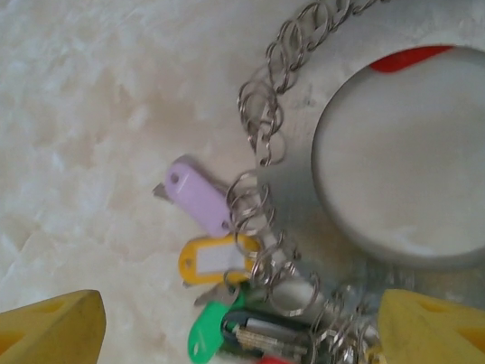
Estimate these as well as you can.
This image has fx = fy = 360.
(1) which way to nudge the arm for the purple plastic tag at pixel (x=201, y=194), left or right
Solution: left
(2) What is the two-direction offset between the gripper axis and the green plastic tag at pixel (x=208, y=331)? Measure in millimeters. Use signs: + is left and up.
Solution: [16, -76]
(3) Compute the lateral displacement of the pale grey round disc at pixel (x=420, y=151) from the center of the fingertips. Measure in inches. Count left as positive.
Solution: -2.8
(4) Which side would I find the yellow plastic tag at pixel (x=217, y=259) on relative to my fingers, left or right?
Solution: left
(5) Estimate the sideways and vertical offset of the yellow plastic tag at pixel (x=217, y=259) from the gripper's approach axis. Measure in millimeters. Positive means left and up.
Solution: [12, -47]
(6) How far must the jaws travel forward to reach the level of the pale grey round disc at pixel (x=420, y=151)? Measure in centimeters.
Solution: 6.3
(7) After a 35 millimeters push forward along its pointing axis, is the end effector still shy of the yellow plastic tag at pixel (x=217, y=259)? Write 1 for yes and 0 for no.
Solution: 1
